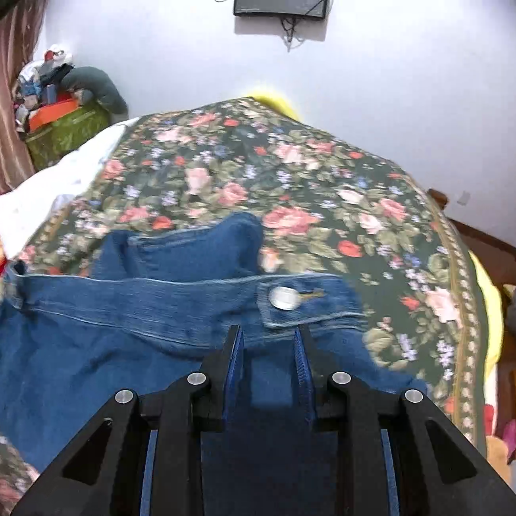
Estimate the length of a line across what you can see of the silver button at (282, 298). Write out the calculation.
Physical size ~ 2.1 cm
Edge pixels: (269, 296), (300, 301)
Size in pixels = sqrt((300 - 269)**2 + (301 - 296)**2) = 31 px
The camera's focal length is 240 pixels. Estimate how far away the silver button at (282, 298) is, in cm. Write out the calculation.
Depth = focal length * physical size / size in pixels = 240 * 2.1 / 31 = 16.3 cm
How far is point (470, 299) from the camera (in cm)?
24.0
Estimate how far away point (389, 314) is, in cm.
21.5
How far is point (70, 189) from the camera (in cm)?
37.9
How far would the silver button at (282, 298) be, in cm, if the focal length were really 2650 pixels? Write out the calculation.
Depth = focal length * physical size / size in pixels = 2650 * 2.1 / 31 = 179.5 cm
